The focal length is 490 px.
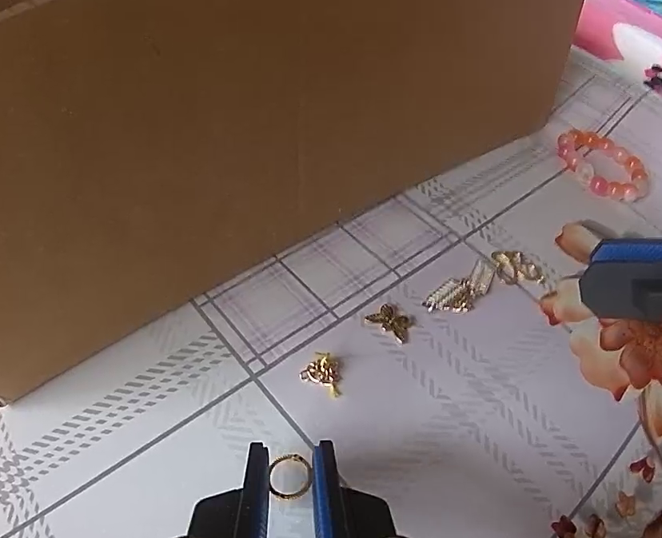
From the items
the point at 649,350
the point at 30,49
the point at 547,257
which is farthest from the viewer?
the point at 547,257

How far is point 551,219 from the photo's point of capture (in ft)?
0.679

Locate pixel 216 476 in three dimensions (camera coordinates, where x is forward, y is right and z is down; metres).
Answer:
(0.127, -0.032, 0.058)

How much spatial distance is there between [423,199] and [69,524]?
182mm

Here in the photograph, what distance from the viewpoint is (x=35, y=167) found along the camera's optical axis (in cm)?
9.7

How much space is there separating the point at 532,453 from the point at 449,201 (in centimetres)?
11.4

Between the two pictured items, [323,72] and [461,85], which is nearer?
[323,72]

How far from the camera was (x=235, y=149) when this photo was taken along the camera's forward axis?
13.5cm

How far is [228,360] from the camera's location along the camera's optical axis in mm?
153

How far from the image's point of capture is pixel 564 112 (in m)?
0.268

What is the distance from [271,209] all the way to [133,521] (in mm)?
107

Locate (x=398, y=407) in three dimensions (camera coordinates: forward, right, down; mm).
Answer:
(144, 21, 42)

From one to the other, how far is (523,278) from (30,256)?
16.9 cm

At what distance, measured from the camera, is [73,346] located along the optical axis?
0.462ft

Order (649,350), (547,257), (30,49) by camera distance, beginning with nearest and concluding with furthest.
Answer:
1. (30,49)
2. (649,350)
3. (547,257)

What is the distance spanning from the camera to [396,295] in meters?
0.173

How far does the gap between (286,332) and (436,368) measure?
51 mm

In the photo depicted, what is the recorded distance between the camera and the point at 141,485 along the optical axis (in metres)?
0.123

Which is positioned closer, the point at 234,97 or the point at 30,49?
the point at 30,49

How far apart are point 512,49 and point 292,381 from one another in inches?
6.42

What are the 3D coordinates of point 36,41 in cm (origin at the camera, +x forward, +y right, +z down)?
(7.9, -5.7, -4.9)

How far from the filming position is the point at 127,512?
117 mm

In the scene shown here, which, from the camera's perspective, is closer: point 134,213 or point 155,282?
point 134,213
